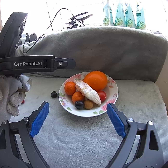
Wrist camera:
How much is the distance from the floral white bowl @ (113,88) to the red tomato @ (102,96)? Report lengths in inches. 1.8 in
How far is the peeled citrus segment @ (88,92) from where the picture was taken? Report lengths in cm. 20.0 cm
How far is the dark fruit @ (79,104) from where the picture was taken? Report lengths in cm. 19.3 cm
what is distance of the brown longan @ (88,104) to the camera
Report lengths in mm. 201 mm
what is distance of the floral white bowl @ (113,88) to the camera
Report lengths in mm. 229 mm
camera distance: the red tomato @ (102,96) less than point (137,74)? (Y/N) Y
